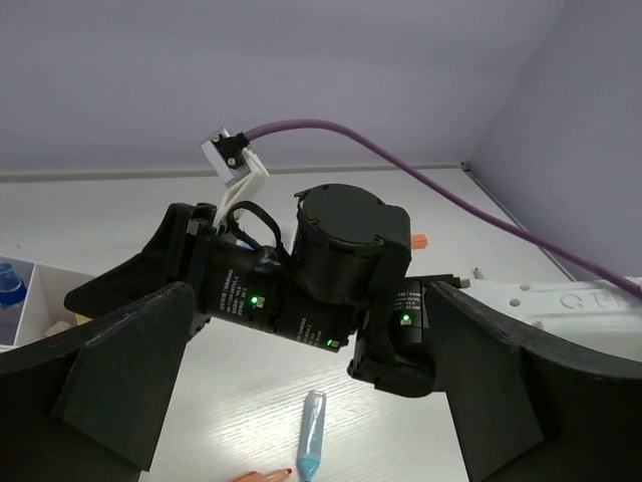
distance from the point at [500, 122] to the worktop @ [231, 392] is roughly 88.9 cm
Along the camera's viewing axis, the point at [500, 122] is 96.7 cm out.
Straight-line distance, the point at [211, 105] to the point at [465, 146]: 65.9 cm.
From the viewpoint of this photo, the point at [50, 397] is 7.4 cm away.
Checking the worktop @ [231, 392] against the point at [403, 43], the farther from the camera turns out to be the point at [403, 43].
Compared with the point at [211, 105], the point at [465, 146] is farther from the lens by 34.6 cm.
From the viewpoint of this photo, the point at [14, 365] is 7.2 cm away.
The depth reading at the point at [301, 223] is 21.8 cm.
